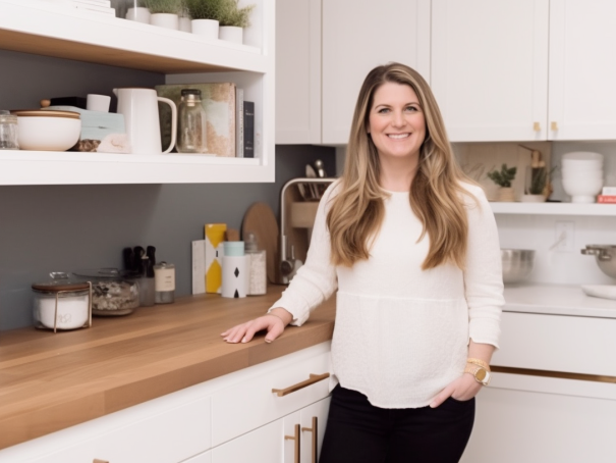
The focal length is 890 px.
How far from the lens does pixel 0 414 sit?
5.04 feet

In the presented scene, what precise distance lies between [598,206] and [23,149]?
2.29 metres

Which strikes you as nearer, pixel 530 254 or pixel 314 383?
pixel 314 383

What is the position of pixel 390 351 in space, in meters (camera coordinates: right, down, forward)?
(0.22, 0.32, 2.37)

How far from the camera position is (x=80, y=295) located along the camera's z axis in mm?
2363

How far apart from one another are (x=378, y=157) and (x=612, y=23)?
1298 millimetres

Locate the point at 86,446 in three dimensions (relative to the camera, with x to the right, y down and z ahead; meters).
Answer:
(-0.42, 0.41, 1.70)

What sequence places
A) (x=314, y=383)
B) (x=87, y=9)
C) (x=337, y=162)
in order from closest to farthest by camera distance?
(x=87, y=9) → (x=314, y=383) → (x=337, y=162)

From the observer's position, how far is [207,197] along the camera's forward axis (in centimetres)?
321

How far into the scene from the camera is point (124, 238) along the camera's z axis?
9.18 feet

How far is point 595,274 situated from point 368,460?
1762 millimetres

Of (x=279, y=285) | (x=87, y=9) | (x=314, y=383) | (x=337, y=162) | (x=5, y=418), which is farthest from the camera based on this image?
(x=337, y=162)

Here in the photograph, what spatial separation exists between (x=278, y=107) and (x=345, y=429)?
1.75 metres

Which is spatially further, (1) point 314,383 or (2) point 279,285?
(2) point 279,285

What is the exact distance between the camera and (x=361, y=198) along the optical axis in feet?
7.99

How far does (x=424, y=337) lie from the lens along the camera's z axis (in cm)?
236

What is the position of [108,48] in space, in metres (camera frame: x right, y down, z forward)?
(-0.50, -0.45, 2.22)

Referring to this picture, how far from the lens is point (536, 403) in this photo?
323 cm

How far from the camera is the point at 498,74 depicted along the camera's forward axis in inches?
136

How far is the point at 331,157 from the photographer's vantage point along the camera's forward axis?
417cm

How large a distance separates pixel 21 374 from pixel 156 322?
26.6 inches

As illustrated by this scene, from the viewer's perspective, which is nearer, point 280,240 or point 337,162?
point 280,240

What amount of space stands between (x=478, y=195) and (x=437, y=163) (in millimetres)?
141
